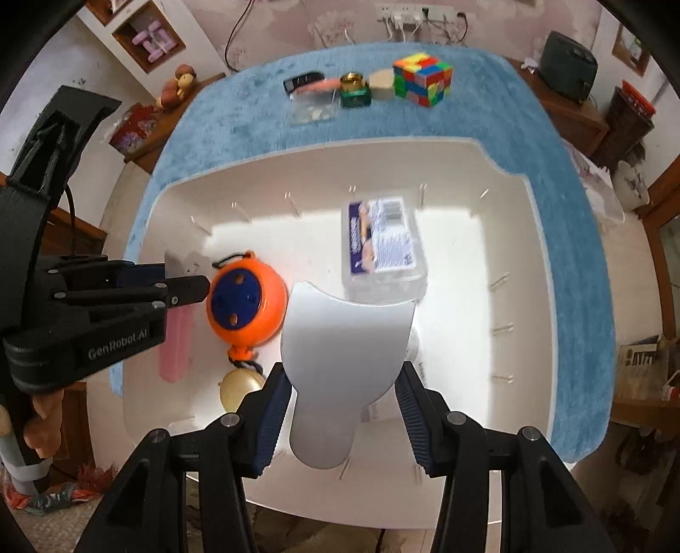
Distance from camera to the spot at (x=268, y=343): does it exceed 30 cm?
No.
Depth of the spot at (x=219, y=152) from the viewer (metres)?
Approximately 0.303 m.
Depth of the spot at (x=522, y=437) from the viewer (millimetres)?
Approximately 60 mm.
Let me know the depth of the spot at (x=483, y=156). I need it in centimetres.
Approximately 14.8 cm.
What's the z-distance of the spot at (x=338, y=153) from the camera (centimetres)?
Approximately 16.6 cm.
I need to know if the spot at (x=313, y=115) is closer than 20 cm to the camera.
No.
